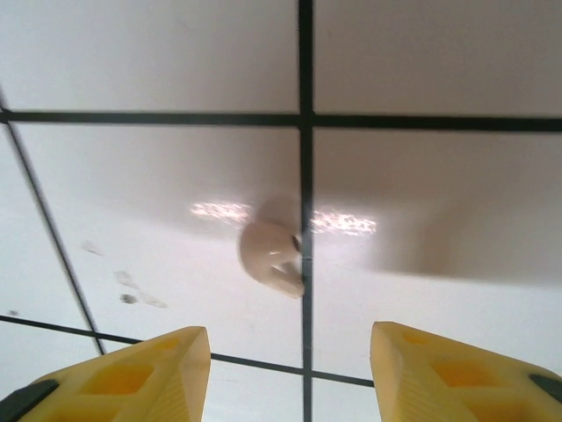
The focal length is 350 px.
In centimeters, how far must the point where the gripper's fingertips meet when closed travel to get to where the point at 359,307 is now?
3.5

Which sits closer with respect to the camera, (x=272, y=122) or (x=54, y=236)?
(x=272, y=122)

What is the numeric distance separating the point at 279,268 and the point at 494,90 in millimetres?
78

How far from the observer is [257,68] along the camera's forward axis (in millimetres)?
88

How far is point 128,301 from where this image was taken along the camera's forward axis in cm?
14.3

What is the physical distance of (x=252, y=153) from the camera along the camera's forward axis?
99 millimetres

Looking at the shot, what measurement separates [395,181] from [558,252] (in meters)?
0.048

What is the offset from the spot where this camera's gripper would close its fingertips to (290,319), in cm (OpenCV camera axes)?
(0.1, 0.4, 3.4)

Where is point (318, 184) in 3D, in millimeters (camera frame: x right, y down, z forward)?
(11, -9, 99)

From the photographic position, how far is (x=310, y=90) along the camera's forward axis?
0.088 m

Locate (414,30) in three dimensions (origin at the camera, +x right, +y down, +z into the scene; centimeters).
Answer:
(3.0, -4.1, 7.6)

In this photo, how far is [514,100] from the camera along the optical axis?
0.257 feet

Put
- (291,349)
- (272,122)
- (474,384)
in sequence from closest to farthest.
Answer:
(474,384) → (272,122) → (291,349)

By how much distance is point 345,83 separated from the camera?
0.085 metres

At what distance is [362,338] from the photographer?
124 millimetres

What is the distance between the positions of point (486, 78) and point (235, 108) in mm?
61

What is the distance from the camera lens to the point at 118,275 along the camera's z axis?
0.137m

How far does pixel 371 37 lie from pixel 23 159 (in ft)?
0.394

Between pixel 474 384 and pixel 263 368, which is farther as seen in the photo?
pixel 263 368

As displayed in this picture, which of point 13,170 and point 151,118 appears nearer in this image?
point 151,118

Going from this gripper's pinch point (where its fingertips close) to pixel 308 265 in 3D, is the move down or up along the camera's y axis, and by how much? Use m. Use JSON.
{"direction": "up", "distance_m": 0.018}

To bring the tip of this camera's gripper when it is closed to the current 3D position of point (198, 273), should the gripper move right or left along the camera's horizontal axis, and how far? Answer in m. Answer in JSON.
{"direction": "left", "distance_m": 0.032}

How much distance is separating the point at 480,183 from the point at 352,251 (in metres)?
0.040

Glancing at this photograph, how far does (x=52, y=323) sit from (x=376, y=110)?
0.567ft

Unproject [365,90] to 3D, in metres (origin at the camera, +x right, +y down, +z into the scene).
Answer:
(0.021, -0.030, 0.085)

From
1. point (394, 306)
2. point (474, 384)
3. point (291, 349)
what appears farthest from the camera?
point (291, 349)

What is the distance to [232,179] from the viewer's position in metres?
0.105
